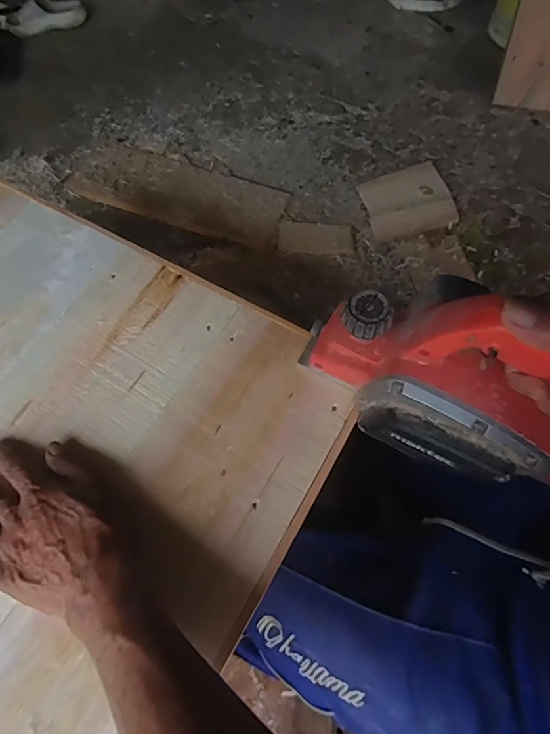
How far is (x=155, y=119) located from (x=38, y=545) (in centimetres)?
110.6

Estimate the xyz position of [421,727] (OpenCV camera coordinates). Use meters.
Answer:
(0.119, 0.295, 0.394)

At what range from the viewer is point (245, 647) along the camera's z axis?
49.3cm

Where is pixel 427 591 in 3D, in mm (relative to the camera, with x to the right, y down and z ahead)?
(142, 208, 440)

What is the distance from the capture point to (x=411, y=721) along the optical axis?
1.299 feet

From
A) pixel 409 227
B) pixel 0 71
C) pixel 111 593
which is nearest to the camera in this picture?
pixel 111 593

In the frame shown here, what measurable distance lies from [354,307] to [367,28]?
1.344 metres

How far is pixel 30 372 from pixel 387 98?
113.0 centimetres

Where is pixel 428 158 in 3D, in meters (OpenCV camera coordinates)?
(0.363, -0.494, 1.059)

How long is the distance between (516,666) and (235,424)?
0.301 meters

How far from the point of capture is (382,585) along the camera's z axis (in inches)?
17.59

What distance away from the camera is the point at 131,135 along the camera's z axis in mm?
1096

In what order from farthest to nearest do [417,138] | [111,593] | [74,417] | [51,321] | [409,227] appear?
[417,138] > [409,227] > [51,321] > [74,417] > [111,593]

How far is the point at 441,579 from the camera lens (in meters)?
0.447

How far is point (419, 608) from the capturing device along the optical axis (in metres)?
0.428

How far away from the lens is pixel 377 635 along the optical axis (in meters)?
0.421

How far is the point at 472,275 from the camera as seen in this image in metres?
0.927

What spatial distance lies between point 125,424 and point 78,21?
1481 millimetres

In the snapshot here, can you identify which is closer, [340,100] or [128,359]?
[128,359]

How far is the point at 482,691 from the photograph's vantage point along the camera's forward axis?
38.7 centimetres

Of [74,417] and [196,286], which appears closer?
[74,417]

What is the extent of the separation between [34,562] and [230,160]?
0.967m

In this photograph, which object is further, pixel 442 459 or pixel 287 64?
pixel 287 64
